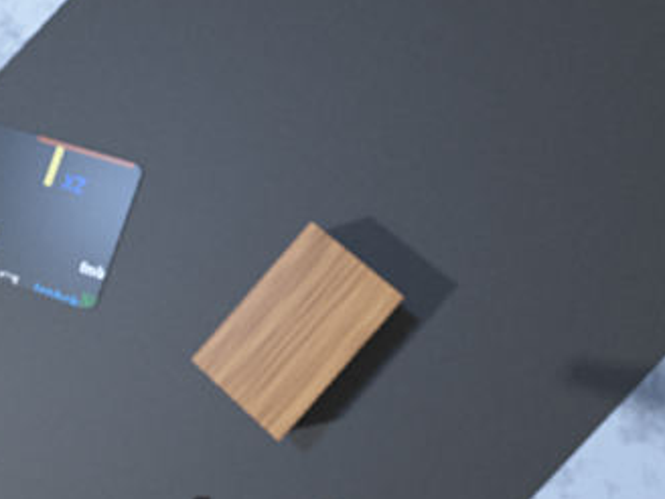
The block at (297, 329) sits 194 millimetres from the camera.
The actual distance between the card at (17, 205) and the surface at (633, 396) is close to 210 millimetres.
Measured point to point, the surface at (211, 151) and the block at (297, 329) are 73 millimetres apart.
